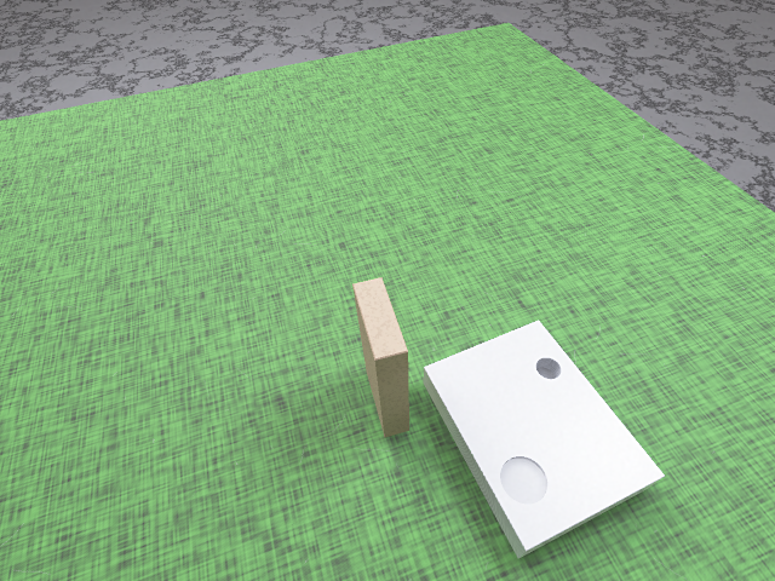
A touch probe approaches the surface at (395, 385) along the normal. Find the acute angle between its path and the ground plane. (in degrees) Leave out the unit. 0
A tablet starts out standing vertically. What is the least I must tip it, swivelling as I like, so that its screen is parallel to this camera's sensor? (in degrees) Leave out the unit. 50
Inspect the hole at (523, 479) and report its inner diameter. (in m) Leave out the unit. 0.034
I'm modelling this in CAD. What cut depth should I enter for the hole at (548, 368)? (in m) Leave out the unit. 0.017
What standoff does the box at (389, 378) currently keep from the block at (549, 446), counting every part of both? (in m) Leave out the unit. 0.026
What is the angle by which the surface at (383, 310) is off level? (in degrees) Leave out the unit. 0
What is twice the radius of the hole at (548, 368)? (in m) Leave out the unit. 0.022
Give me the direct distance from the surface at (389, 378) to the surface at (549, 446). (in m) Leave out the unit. 0.143
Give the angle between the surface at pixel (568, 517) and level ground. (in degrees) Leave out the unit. 1
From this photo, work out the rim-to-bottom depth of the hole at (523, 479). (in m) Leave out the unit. 0.004
